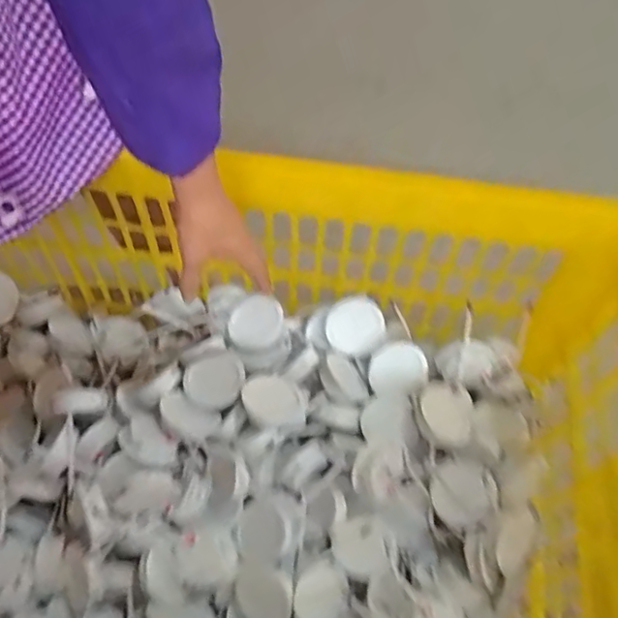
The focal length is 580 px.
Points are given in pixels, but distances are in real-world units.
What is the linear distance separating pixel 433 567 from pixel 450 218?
1.276 feet

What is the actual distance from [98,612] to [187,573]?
0.358 feet

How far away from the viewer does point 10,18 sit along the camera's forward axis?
0.519 meters

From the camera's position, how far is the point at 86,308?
846mm

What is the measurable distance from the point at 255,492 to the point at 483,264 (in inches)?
14.18

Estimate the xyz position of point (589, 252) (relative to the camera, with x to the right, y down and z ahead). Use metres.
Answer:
(0.275, -0.051, 0.604)

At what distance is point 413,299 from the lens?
735 millimetres

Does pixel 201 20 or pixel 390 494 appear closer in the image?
pixel 201 20

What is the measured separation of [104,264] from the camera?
0.778m

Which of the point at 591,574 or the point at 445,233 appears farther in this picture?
the point at 445,233

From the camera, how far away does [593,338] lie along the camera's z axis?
62.7 centimetres

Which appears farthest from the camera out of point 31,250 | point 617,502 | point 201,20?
point 31,250

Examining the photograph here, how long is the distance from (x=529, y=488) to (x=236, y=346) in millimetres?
390

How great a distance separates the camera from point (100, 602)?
60.7cm

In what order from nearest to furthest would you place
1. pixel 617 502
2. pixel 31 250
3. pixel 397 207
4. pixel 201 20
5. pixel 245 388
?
1. pixel 201 20
2. pixel 617 502
3. pixel 397 207
4. pixel 245 388
5. pixel 31 250

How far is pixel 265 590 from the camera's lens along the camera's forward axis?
607 mm

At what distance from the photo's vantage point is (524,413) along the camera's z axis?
0.736 m

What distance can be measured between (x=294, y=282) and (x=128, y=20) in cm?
41.8

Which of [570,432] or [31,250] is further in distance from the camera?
[31,250]

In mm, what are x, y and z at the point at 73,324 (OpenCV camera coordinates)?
(-326, 23, 798)

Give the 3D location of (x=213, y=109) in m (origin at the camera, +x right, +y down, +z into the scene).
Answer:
(-0.072, -0.144, 0.460)

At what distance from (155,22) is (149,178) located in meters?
0.278

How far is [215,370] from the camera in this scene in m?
0.686
